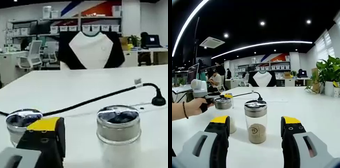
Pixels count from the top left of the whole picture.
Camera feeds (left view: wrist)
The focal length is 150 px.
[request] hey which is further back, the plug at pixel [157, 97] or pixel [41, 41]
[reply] pixel [41, 41]
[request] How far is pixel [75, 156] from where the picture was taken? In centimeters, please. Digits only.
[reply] 20.3
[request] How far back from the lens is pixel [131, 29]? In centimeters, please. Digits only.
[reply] 458.0
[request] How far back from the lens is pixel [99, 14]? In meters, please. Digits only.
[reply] 4.627
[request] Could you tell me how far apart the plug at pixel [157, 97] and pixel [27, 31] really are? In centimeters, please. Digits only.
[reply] 532.3
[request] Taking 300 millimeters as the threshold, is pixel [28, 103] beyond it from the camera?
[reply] yes
